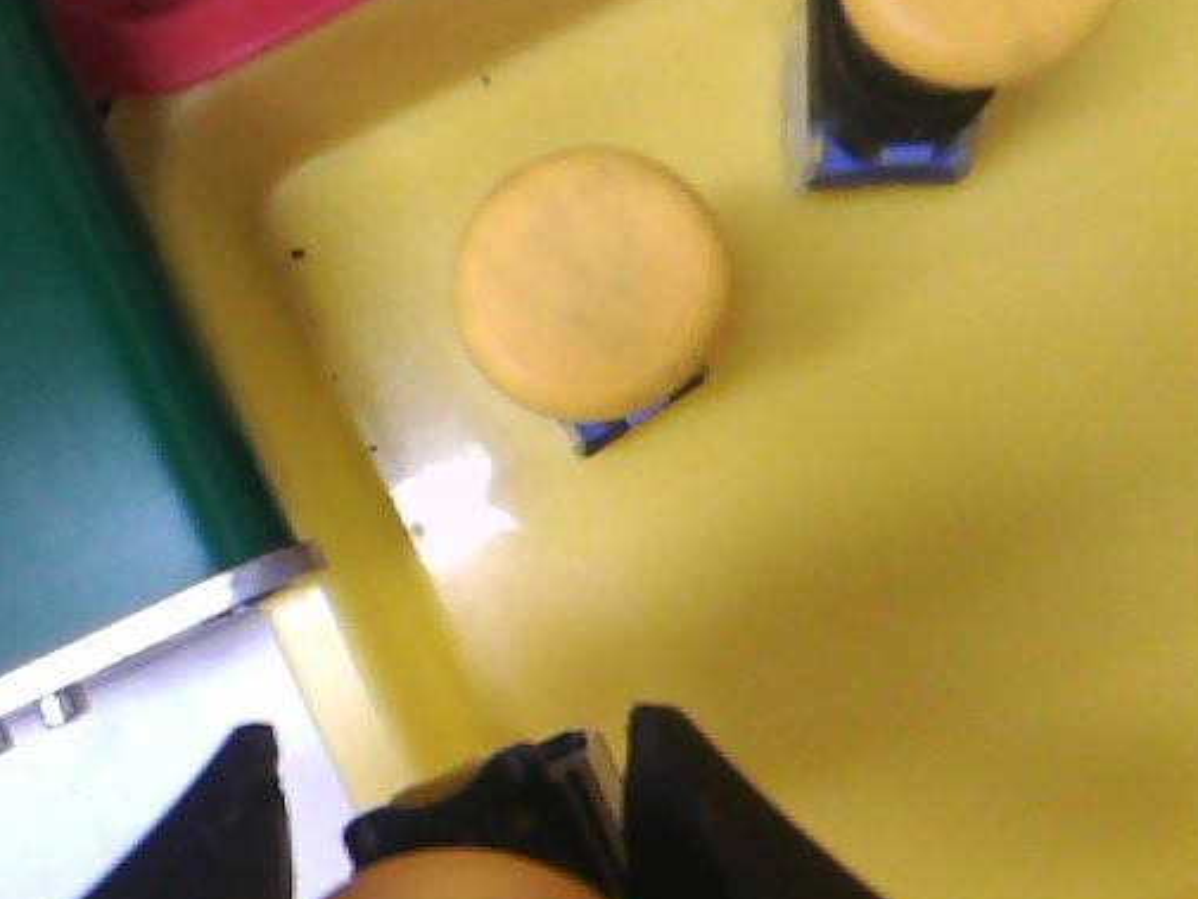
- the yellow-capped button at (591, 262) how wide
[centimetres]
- It's about 4 centimetres across.
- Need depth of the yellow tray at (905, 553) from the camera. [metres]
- 0.23 metres.
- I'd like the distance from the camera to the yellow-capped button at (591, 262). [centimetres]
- It's about 16 centimetres away.
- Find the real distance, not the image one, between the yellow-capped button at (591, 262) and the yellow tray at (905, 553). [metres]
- About 0.10 metres apart.
